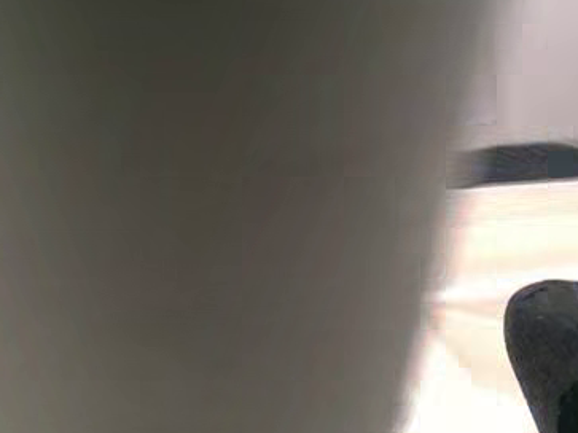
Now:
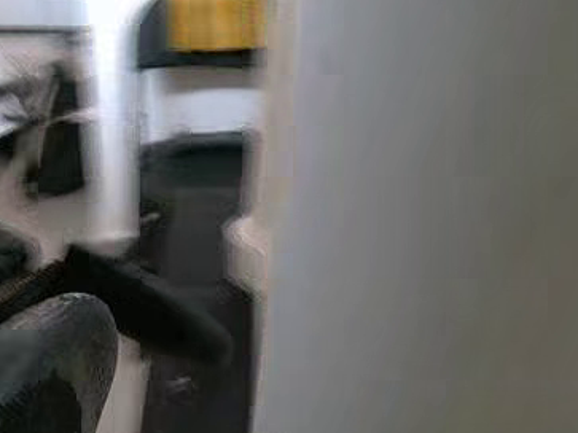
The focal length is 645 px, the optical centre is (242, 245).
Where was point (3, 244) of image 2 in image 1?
out of view
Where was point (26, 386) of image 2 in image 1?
on the gripper
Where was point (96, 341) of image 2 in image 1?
on the gripper
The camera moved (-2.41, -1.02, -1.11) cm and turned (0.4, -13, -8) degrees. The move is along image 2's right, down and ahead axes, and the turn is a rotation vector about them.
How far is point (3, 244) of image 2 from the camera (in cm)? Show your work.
Match in image 1: out of view, so can't triangulate
Estimated depth ≈ 21.8 cm
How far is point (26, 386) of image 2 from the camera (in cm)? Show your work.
Match in image 1: it moves with the camera, so can't triangulate
Estimated depth ≈ 7.0 cm
